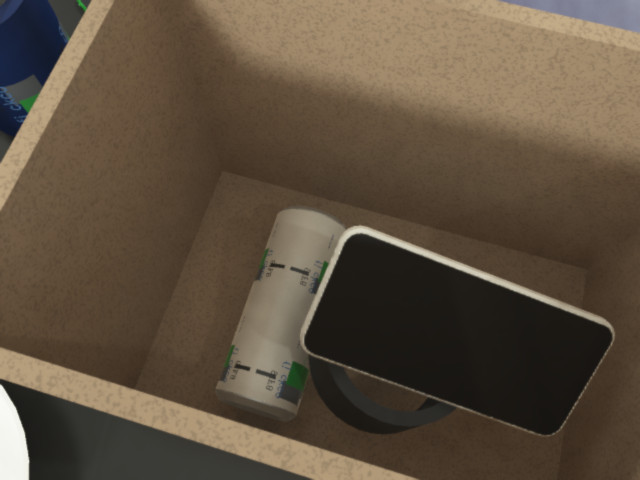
**Question:** Let me know the depth of the phone at (x=453, y=332). In mm, please. No need to be exact.
**Answer:** 309 millimetres

**Question:** Let me know the depth of the can at (x=279, y=316). In mm, please. No need to be exact.
**Answer:** 369 millimetres

**Question:** Let me know the depth of the spot at pixel (x=550, y=405). In mm, please. No need to be exact.
**Answer:** 322 millimetres

**Question:** Let me know the depth of the spot at pixel (x=17, y=77). In mm, please. No need to be exact.
**Answer:** 410 millimetres

**Question:** Let me know the depth of the spot at pixel (x=308, y=74). In mm, please. No need to be exact.
**Answer:** 320 millimetres

**Question:** Let me know the depth of the spot at pixel (x=44, y=273). In mm, please. No need to be exact.
**Answer:** 255 millimetres

